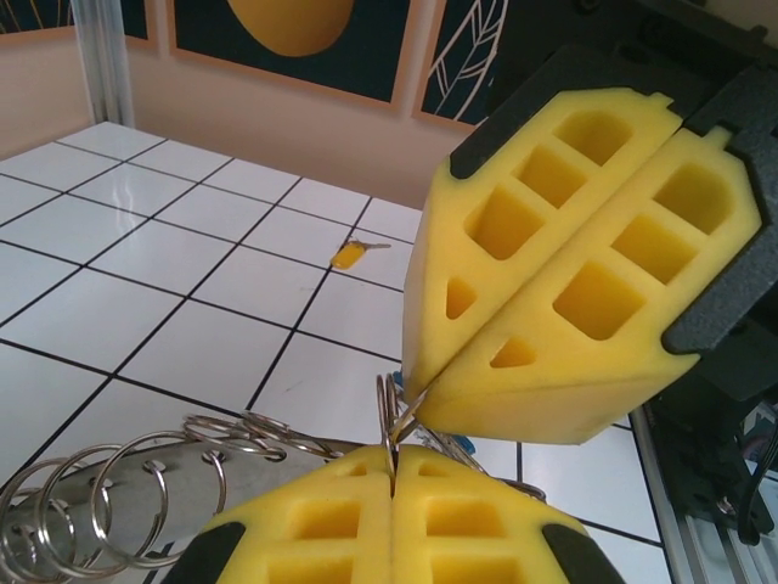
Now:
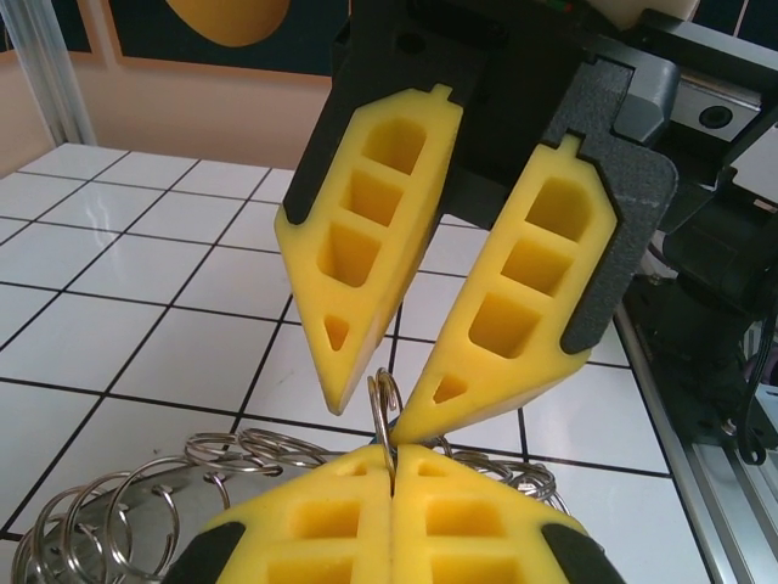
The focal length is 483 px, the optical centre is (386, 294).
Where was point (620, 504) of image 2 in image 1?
hidden
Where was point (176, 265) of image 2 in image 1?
[198, 258]
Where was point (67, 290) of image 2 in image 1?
[89, 265]
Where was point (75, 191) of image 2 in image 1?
[109, 170]
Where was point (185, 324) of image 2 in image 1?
[201, 317]
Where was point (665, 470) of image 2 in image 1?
[656, 538]
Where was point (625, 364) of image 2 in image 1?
[626, 425]
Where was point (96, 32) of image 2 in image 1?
[155, 21]
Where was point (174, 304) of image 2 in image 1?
[191, 296]
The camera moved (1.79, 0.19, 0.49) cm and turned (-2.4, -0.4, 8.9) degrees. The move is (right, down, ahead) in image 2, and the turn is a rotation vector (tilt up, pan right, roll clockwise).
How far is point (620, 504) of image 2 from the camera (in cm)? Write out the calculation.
Match in image 1: hidden, so can't triangulate
Depth ≈ 30.4 cm
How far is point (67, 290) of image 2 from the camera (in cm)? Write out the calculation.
Match in image 1: (89, 265)
Lens distortion: small
Without the rotation = (89, 265) rotated by (2.4, 0.4, -8.9) degrees = (91, 291)
Disparity in x = 91 - 67 = 24 px
Pixels from centre = 91 - 386 = -295 px
Depth = (focal length · move right - pixels from centre · move ahead) / disparity = (483 · 1.79 - (-295) · 0.49) / 24 = (864.57 - (-144.55)) / 24 = 1009.12 / 24 = 42.0 cm
